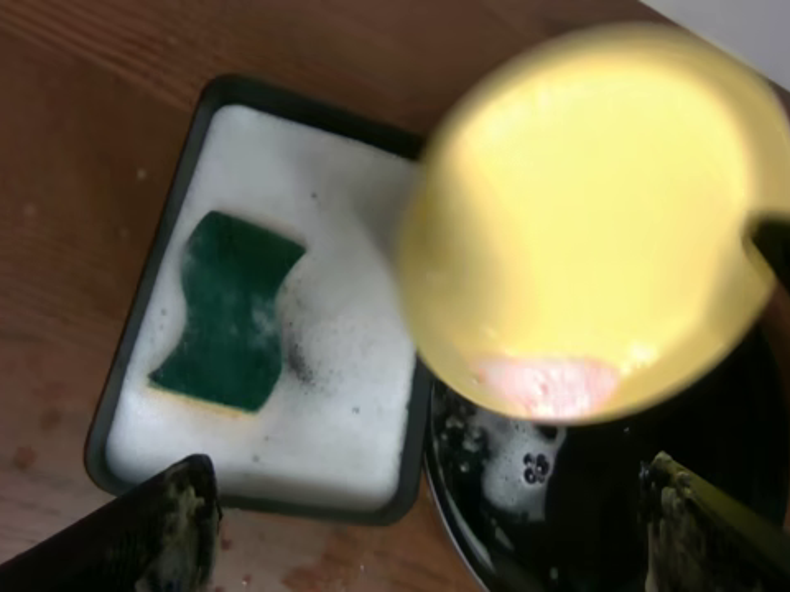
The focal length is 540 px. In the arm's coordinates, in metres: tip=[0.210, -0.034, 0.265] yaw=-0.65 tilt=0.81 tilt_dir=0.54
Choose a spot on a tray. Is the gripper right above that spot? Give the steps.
Tray: at (361, 379)
Going straight down, the gripper lands at: (269, 458)
Offset right in the image ≈ 0.056 m
Offset up in the image ≈ 0.052 m
Image right, in the arm's axes = (cos(yaw), sin(yaw)) = (cos(-0.65), sin(-0.65)) = (0.796, -0.605)
Image up, in the arm's axes = (-sin(yaw), cos(yaw)) = (0.605, 0.796)
Move = offset right × image right + offset up × image up = 0.056 × (0.796, -0.605) + 0.052 × (0.605, 0.796) = (0.076, 0.008) m
New position = tip + move = (0.210, -0.034) + (0.076, 0.008) = (0.286, -0.026) m
Distance to move = √(0.076² + 0.008²) = 0.076 m
Lined up (within 0.02 m)? 0.076 ≥ 0.02, so no
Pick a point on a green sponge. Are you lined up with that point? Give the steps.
Green sponge: at (236, 313)
Going straight down, the gripper lands at: (269, 458)
Offset right in the image ≈ -0.029 m
Offset up in the image ≈ 0.085 m
Image right, in the arm's axes = (cos(yaw), sin(yaw)) = (cos(-0.65), sin(-0.65)) = (0.796, -0.605)
Image up, in the arm's axes = (-sin(yaw), cos(yaw)) = (0.605, 0.796)
Move = offset right × image right + offset up × image up = -0.029 × (0.796, -0.605) + 0.085 × (0.605, 0.796) = (0.028, 0.085) m
New position = tip + move = (0.210, -0.034) + (0.028, 0.085) = (0.238, 0.051) m
Distance to move = √(0.028² + 0.085²) = 0.089 m
Lined up (within 0.02 m)? 0.089 ≥ 0.02, so no
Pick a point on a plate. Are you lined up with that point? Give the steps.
Plate: at (599, 214)
Going straight down, the gripper lands at: (269, 458)
Offset right in the image ≈ 0.113 m
Offset up in the image ≈ 0.107 m
Image right, in the arm's axes = (cos(yaw), sin(yaw)) = (cos(-0.65), sin(-0.65)) = (0.796, -0.605)
Image up, in the arm's axes = (-sin(yaw), cos(yaw)) = (0.605, 0.796)
Move = offset right × image right + offset up × image up = 0.113 × (0.796, -0.605) + 0.107 × (0.605, 0.796) = (0.155, 0.017) m
New position = tip + move = (0.210, -0.034) + (0.155, 0.017) = (0.365, -0.017) m
Distance to move = √(0.155² + 0.017²) = 0.156 m
Lined up (within 0.02 m)? 0.156 ≥ 0.02, so no
